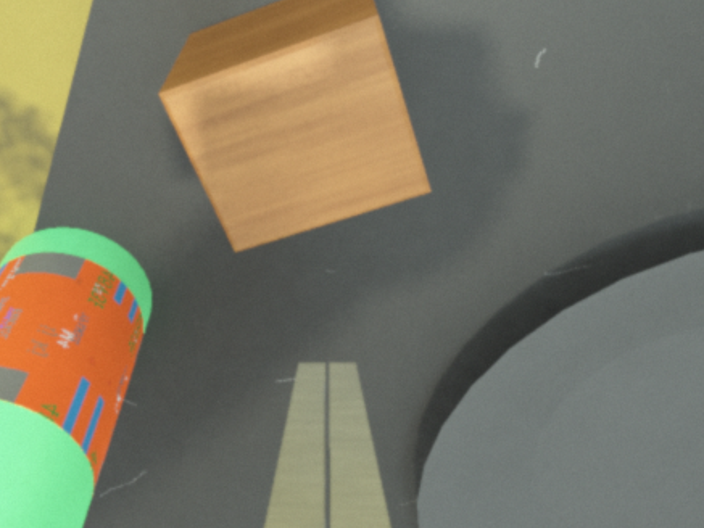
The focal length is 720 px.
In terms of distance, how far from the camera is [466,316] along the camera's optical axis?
0.255 metres

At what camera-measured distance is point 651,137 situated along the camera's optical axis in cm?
22.2

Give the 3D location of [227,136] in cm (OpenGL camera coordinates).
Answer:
(-2.8, 2.9, -16.0)

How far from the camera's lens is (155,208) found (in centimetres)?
22.6

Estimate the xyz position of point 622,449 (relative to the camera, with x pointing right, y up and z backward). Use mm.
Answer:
(105, -73, -288)

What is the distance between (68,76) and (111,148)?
24 mm

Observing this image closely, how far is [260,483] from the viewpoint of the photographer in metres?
0.297

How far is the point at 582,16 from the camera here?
0.201 metres

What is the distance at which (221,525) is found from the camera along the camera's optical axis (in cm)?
31.0

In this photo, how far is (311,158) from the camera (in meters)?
0.164

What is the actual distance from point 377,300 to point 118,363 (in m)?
0.090

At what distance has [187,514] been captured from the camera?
0.305 meters
